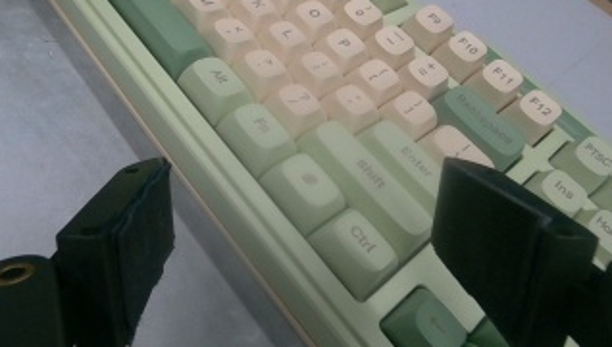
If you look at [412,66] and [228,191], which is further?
[412,66]

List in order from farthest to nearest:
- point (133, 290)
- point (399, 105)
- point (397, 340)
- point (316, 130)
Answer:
point (399, 105) > point (316, 130) > point (397, 340) > point (133, 290)

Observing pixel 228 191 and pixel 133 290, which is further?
pixel 228 191

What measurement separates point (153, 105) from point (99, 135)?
25 millimetres

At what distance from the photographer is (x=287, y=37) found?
6.30 inches

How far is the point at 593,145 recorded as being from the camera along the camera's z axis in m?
0.167

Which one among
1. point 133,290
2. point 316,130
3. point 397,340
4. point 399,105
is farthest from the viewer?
point 399,105

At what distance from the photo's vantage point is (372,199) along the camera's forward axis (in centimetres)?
13.0

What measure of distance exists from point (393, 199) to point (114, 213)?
3.39 inches

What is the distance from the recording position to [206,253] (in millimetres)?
133

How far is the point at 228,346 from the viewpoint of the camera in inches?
4.72

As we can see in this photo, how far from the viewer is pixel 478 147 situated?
160mm

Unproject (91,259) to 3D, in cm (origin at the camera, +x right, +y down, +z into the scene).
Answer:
(-3.4, 1.4, 6.4)

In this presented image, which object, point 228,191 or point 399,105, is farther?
point 399,105

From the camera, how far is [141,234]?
76 millimetres

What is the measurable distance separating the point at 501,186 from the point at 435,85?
89 millimetres

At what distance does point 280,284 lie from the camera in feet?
0.400

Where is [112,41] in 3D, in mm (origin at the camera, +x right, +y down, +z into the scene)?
(-70, -48, 145)

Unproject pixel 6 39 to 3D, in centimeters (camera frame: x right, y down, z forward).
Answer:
(-11.7, -5.3, 15.3)

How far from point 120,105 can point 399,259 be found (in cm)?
11.4

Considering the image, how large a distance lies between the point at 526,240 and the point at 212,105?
0.318ft

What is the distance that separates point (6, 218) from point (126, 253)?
0.077 metres

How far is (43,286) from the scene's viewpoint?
0.196 feet
